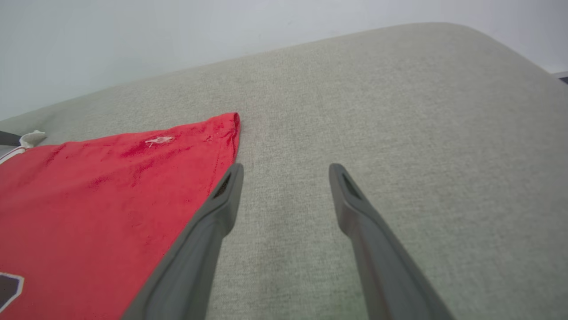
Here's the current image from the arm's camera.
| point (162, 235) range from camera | 15 cm |
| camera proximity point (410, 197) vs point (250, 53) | point (410, 197) |
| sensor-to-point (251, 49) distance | 49 cm |
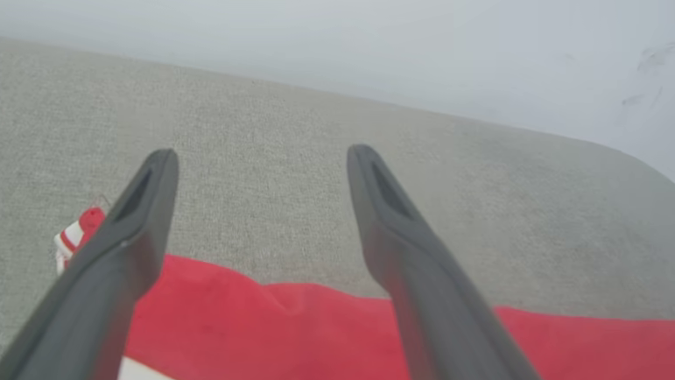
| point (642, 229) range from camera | 48 cm |
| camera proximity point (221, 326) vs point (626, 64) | point (221, 326) |
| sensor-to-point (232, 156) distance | 33 cm |
